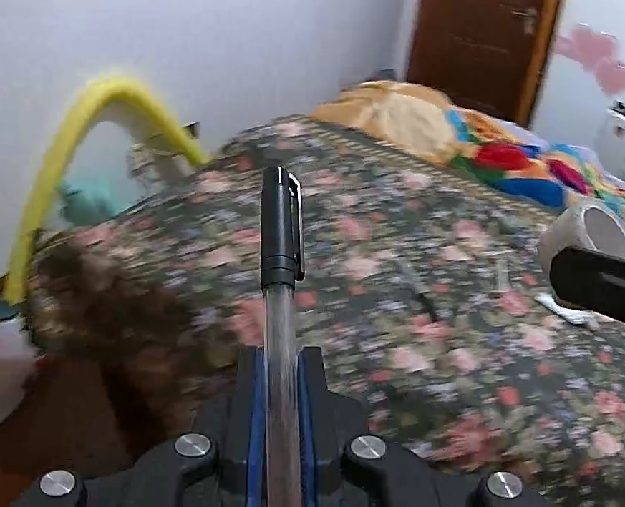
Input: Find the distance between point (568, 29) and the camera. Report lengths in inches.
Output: 68.3 in.
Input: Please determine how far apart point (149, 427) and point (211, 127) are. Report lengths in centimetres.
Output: 108.8 cm.
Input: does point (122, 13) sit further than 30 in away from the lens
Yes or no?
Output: Yes.
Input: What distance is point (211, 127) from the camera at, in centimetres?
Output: 152.7 cm.
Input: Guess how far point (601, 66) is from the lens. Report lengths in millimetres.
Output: 1726 mm.
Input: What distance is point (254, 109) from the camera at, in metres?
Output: 1.716 m.
